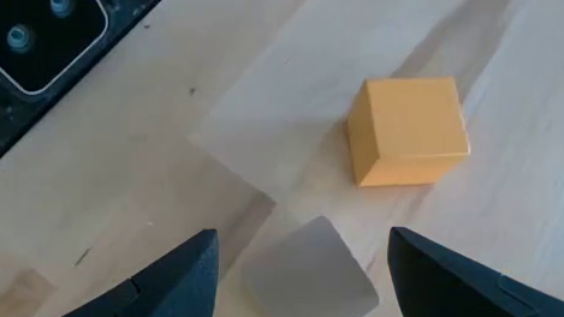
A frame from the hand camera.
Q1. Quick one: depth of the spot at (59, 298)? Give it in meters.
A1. 0.126 m.

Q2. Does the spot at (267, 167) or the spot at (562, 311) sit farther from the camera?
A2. The spot at (267, 167).

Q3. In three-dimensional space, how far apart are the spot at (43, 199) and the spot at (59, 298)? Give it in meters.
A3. 0.036 m.

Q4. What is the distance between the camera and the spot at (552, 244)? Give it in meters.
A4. 0.146 m.

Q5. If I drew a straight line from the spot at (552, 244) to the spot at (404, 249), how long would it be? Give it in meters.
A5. 0.090 m.

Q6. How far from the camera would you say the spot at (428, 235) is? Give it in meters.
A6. 0.143 m.

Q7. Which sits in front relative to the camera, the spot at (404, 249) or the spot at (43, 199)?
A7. The spot at (404, 249).

